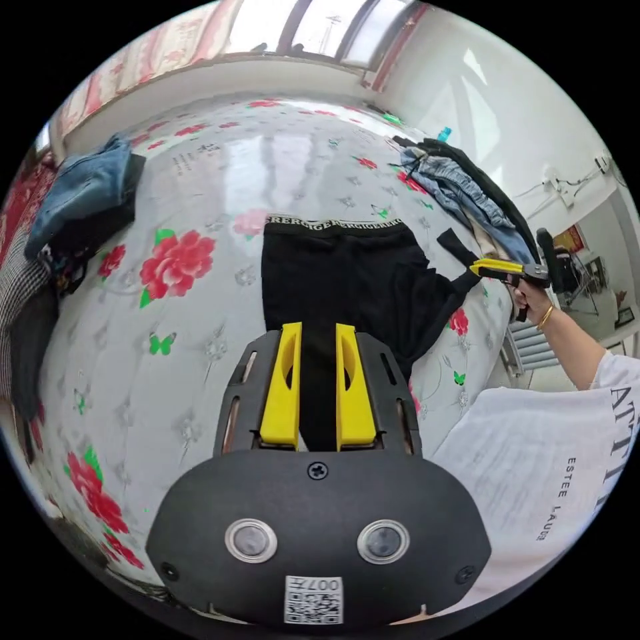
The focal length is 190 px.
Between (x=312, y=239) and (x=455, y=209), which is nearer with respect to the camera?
(x=312, y=239)

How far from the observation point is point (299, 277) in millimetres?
323

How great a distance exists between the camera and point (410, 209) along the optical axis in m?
0.483

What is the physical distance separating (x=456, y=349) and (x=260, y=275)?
43.9 cm

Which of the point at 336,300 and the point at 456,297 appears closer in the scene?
the point at 336,300

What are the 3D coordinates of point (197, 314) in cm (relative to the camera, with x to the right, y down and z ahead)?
(-20.4, -1.7, 26.6)

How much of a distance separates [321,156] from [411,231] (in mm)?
404

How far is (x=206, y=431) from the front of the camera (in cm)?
21.9

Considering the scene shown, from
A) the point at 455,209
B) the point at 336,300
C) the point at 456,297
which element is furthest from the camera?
the point at 455,209

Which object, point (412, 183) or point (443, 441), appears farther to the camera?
point (412, 183)

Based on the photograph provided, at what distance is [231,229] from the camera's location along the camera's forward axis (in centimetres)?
32.5

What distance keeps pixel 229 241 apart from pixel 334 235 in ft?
0.694

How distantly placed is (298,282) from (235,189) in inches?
12.22

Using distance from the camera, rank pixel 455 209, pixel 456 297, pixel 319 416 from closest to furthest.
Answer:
pixel 319 416, pixel 456 297, pixel 455 209

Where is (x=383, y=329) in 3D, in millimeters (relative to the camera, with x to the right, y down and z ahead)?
(113, 8, 332)

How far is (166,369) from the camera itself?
9.04 inches

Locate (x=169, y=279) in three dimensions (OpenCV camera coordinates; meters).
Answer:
(-0.278, -0.082, 0.269)

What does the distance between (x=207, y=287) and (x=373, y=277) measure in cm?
30.8

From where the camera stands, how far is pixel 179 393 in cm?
22.5

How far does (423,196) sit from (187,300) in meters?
0.801

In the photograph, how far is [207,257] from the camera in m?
0.297

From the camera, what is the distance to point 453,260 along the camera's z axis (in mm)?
456

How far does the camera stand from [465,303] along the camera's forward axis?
0.415 metres
